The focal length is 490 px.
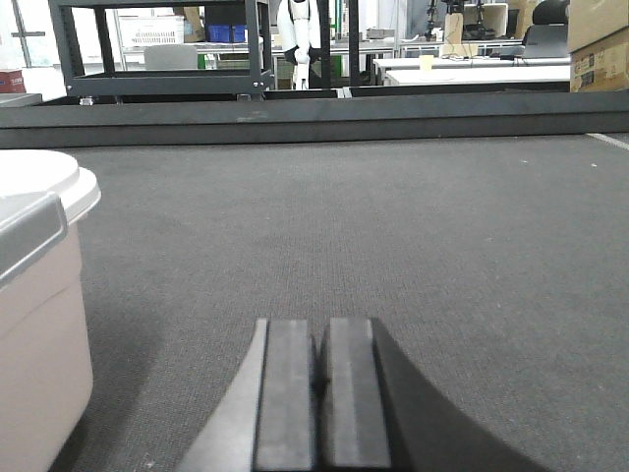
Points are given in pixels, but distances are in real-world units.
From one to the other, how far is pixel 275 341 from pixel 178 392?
0.807ft

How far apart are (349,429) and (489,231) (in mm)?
492

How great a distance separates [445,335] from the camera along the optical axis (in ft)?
1.198

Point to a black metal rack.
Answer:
[161,85]

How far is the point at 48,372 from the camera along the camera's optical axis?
0.241 meters

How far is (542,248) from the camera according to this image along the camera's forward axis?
1.614 feet

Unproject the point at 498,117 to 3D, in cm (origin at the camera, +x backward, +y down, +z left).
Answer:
(-91.8, -19.2, -34.7)

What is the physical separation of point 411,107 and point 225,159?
0.355 m

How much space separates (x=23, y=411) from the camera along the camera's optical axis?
0.221m

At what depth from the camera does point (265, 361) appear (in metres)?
0.095

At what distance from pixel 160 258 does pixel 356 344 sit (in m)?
0.430

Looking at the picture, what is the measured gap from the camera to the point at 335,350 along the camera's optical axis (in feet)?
0.320

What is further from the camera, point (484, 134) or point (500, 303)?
point (484, 134)

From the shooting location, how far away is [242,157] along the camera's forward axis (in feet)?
2.748

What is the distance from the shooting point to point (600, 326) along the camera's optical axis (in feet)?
1.216

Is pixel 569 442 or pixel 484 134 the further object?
pixel 484 134

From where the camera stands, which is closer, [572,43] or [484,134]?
[484,134]

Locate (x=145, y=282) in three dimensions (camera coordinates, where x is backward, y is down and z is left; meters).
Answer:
(-0.452, 0.058, 0.155)
